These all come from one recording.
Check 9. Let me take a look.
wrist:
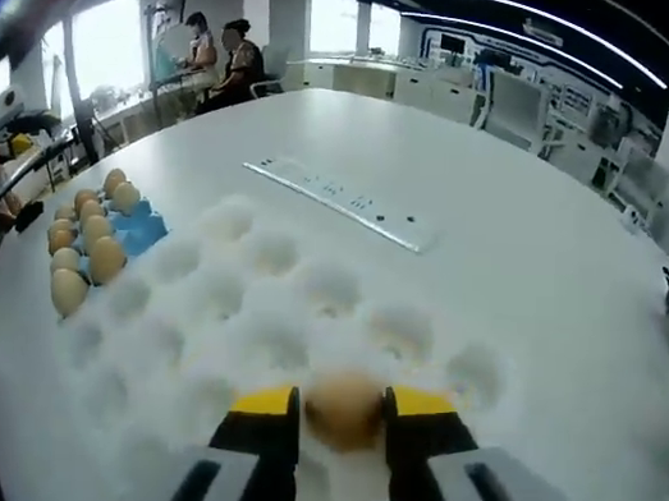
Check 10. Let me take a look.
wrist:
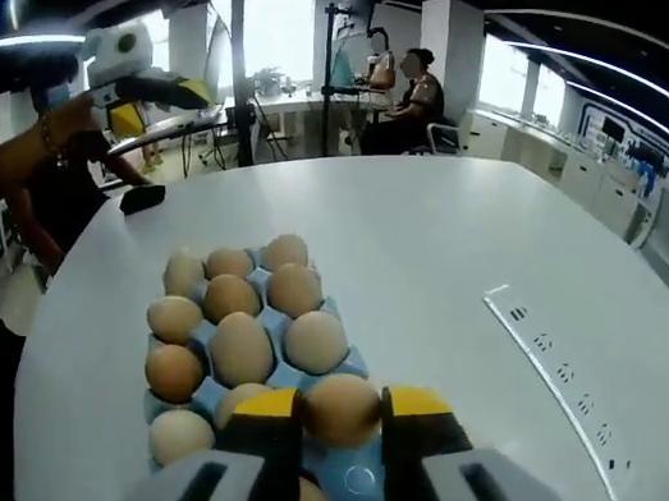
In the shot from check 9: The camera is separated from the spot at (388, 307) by 156 millimeters.
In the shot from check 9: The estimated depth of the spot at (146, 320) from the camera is 139 millimeters.
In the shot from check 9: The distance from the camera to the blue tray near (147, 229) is 217 millimeters.
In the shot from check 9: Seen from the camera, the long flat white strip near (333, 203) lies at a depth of 291 millimeters.
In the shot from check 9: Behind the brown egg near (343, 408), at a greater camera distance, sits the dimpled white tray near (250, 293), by 69 millimeters.
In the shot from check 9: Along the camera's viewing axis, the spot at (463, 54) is 3809 millimeters out.
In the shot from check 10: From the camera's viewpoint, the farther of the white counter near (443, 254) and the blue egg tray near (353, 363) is the white counter.
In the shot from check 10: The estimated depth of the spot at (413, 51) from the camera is 1517 millimeters.
